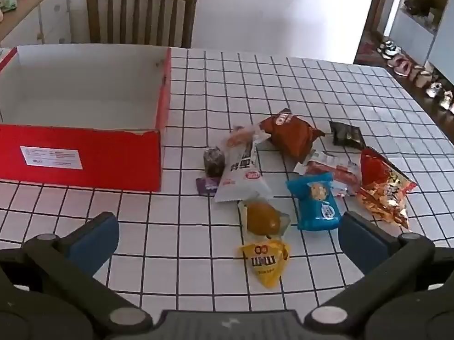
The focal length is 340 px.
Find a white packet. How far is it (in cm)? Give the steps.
Pixel: (241, 182)
Opposite edges: (238, 132), (243, 199)
Apparent size = √((243 - 238)² + (199 - 132)²) = 67 px
True size ≈ 8.9 cm
Depth = focal length · true size / apparent size = 340 · 8.9 / 67 = 45.2 cm
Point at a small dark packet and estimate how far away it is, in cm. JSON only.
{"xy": [346, 134], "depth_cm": 52.8}
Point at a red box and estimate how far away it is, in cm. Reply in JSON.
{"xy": [60, 114], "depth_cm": 52.1}
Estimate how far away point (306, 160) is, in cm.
47.4
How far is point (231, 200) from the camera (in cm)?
41.8
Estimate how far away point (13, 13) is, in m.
0.794
